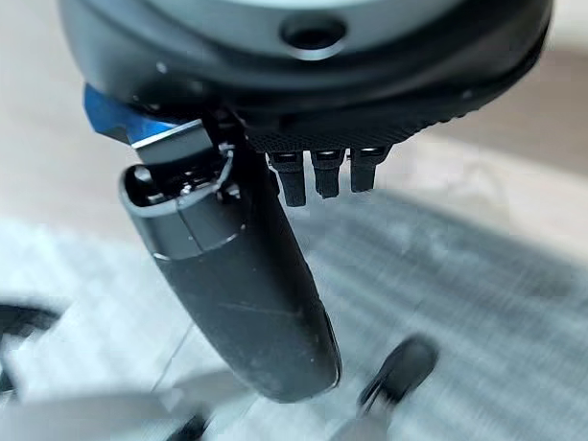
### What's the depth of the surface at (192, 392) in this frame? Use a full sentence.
The camera sees the surface at (192, 392) at a depth of 13.0 inches.

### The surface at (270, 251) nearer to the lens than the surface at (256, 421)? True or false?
True

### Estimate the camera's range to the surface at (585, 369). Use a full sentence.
Looking through the camera, the surface at (585, 369) is about 17.9 inches away.

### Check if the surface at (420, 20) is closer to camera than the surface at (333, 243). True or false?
True

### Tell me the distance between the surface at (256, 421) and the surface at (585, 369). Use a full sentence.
The real-world distance between the surface at (256, 421) and the surface at (585, 369) is approximately 24.2 inches.

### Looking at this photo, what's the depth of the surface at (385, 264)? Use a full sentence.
Along the camera's viewing axis, the surface at (385, 264) is 24.6 inches out.

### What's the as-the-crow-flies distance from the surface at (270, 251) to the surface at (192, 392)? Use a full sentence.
A straight line from the surface at (270, 251) to the surface at (192, 392) would be 13.4 inches long.

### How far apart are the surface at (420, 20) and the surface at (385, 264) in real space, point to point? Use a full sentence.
The surface at (385, 264) lies at a distance from the surface at (420, 20) of about 24.4 inches.

